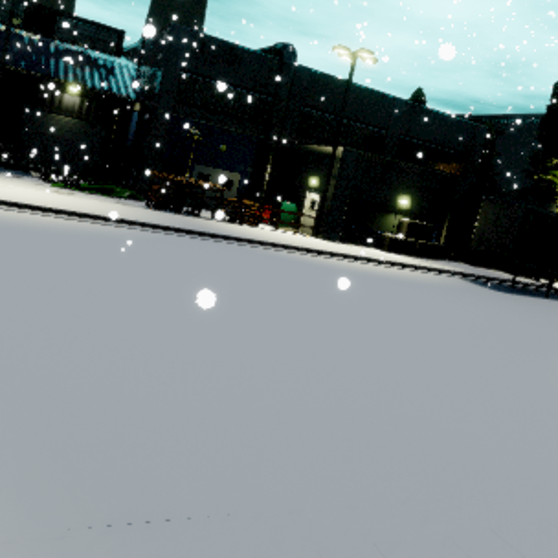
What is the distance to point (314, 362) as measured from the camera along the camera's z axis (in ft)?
33.4

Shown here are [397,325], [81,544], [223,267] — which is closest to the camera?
[81,544]

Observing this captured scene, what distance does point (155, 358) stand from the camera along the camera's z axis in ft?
29.0

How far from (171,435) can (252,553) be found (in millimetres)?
1985

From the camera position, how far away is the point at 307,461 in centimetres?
659

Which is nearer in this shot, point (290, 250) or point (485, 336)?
point (485, 336)

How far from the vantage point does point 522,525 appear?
6.12 meters

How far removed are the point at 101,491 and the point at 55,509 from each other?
17.2 inches

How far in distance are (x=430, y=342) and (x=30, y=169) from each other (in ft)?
97.5

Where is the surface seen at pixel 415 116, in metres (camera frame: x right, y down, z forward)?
(9.95, -11.81, 40.76)

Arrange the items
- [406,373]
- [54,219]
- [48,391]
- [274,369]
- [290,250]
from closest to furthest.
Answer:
[48,391]
[274,369]
[406,373]
[54,219]
[290,250]

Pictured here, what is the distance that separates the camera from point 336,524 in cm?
552

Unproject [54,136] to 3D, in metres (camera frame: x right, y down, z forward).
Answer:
(-14.54, -9.43, 38.62)

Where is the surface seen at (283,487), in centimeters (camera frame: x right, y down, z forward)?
(7, 198, 598)

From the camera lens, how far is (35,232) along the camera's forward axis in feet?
55.8

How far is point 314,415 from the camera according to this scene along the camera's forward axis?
7880 mm

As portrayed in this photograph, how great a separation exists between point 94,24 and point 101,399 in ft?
130

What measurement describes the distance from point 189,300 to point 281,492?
734 centimetres

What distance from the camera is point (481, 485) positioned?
270 inches

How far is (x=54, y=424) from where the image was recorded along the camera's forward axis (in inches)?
248

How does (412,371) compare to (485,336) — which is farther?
(485,336)

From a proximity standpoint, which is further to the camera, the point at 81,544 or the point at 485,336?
the point at 485,336

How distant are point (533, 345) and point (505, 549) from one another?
11.0 meters
